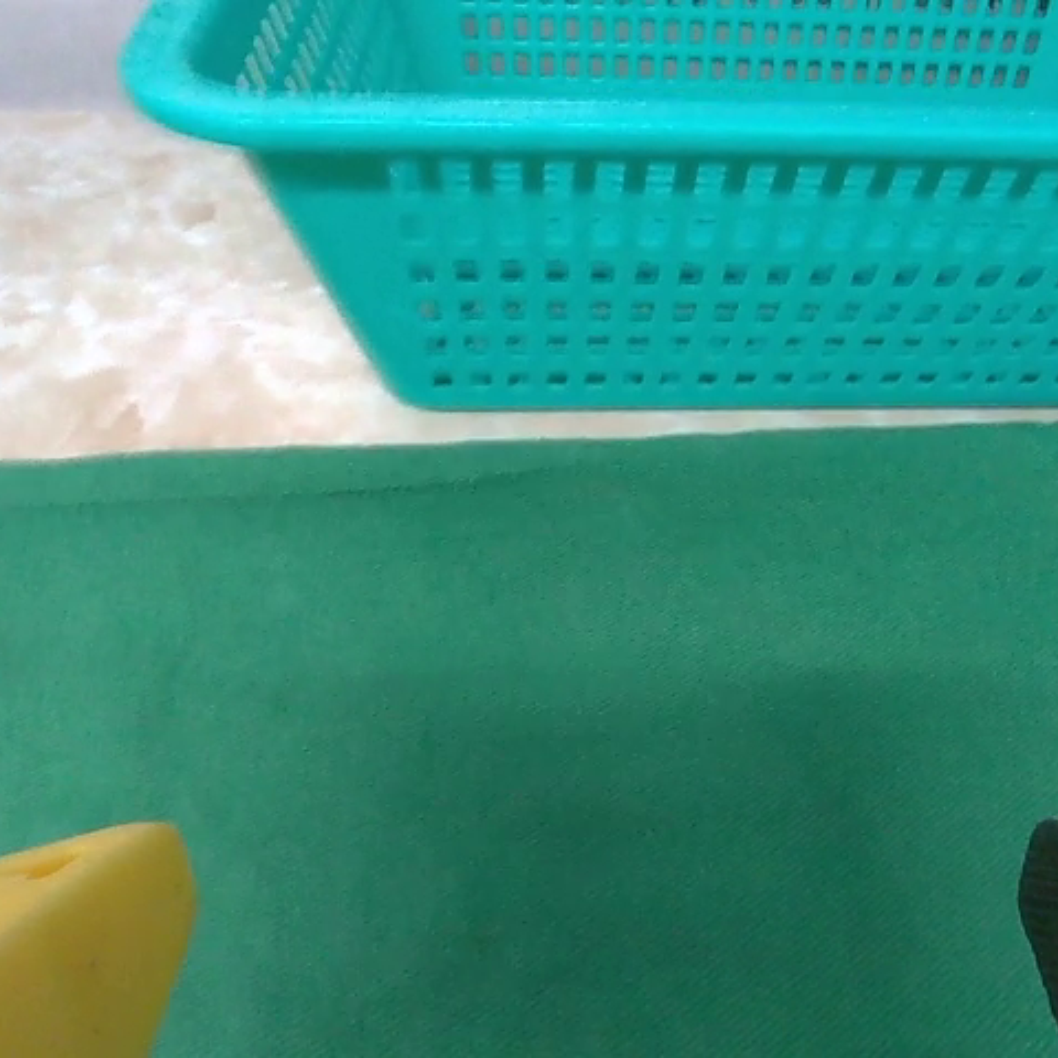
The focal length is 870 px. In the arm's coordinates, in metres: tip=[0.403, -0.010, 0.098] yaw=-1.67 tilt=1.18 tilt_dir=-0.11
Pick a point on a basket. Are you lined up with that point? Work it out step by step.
Basket: pixel (558, 203)
Going straight down, the gripper lands at: (603, 1039)
Offset right in the image ≈ -0.011 m
Offset up in the image ≈ 0.144 m
Image right, in the arm's axes = (cos(yaw), sin(yaw)) = (cos(-1.67), sin(-1.67)) = (-0.099, -0.995)
Image up, in the arm's axes = (-sin(yaw), cos(yaw)) = (0.995, -0.099)
Move = offset right × image right + offset up × image up = -0.011 × (-0.099, -0.995) + 0.144 × (0.995, -0.099) = (0.144, -0.003) m
Target = tip + move = (0.403, -0.010) + (0.144, -0.003) = (0.547, -0.013) m
Length of the move = √(0.144² + (-0.003)²) = 0.144 m
Lined up (within 0.02 m)? 0.144 ≥ 0.02, so no
